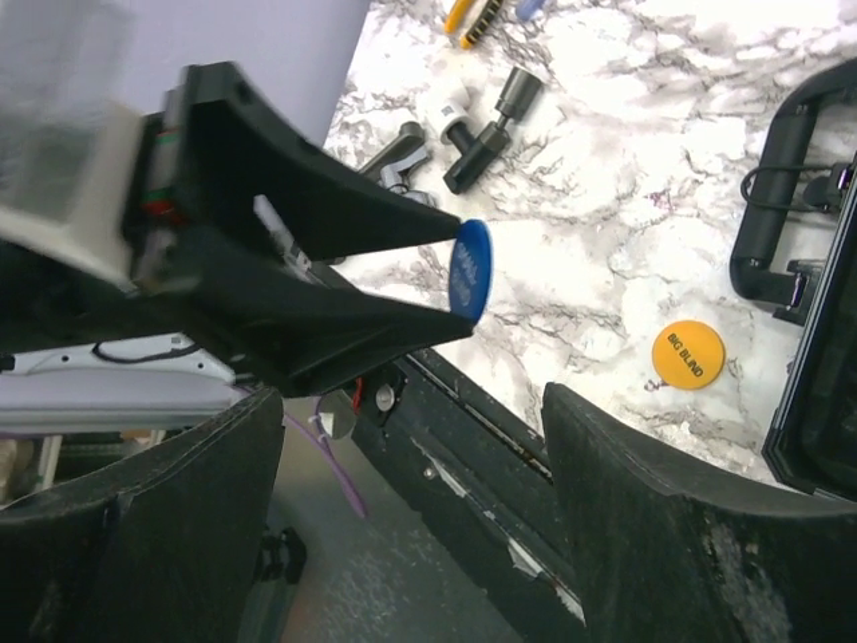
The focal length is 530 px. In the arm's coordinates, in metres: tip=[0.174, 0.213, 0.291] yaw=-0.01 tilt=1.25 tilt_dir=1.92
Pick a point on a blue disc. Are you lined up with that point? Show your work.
Blue disc: pixel (472, 264)
Going straight down, the gripper lands at: (735, 418)
Error right in the image ~ -0.028 m
Error up in the image ~ 0.060 m
Image right, in the arm's axes = (cos(yaw), sin(yaw)) = (cos(-0.01), sin(-0.01)) = (1.000, -0.010)
Image up, in the arm's axes = (-sin(yaw), cos(yaw)) = (0.010, 1.000)
Move = error right * image right + error up * image up = -0.028 * (1.000, -0.010) + 0.060 * (0.010, 1.000) = (-0.027, 0.060) m
Target = tip + move = (0.174, 0.213) + (-0.027, 0.060) = (0.147, 0.273) m
Length of the move = sqrt((-0.027)**2 + 0.060**2) = 0.066 m
Lined up (within 0.02 m)? 0.066 >= 0.02, so no
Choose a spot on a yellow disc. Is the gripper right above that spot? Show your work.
Yellow disc: pixel (688, 354)
Going straight down, the gripper lands at: (735, 418)
Error right in the image ~ -0.022 m
Error up in the image ~ 0.045 m
Image right, in the arm's axes = (cos(yaw), sin(yaw)) = (cos(-0.01), sin(-0.01)) = (1.000, -0.010)
Image up, in the arm's axes = (-sin(yaw), cos(yaw)) = (0.010, 1.000)
Move = error right * image right + error up * image up = -0.022 * (1.000, -0.010) + 0.045 * (0.010, 1.000) = (-0.022, 0.045) m
Target = tip + move = (0.174, 0.213) + (-0.022, 0.045) = (0.152, 0.258) m
Length of the move = sqrt((-0.022)**2 + 0.045**2) = 0.050 m
Lined up (within 0.02 m)? 0.050 >= 0.02, so no
